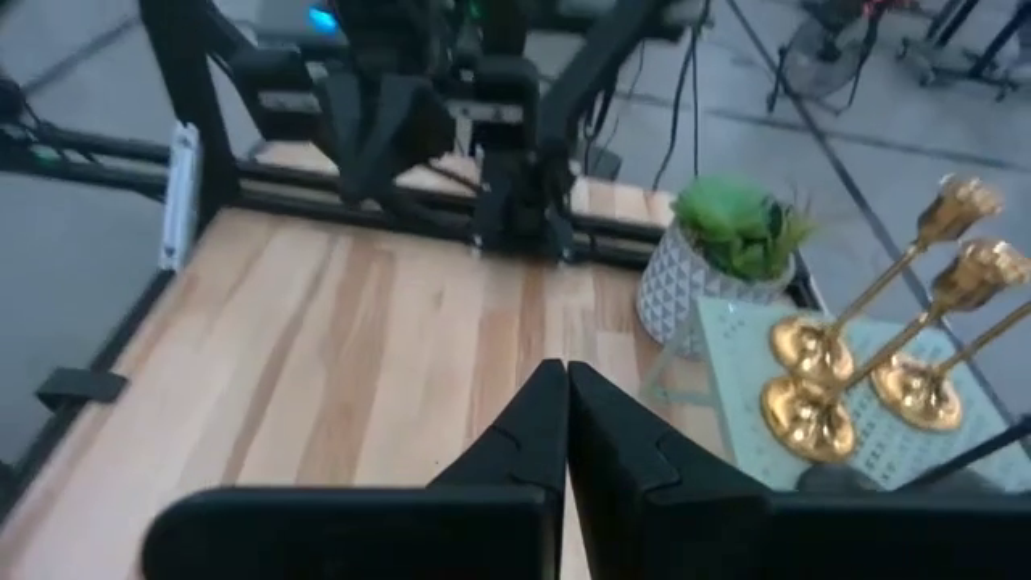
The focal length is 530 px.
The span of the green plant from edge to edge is 121 mm.
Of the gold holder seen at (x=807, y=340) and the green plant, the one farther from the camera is the green plant.
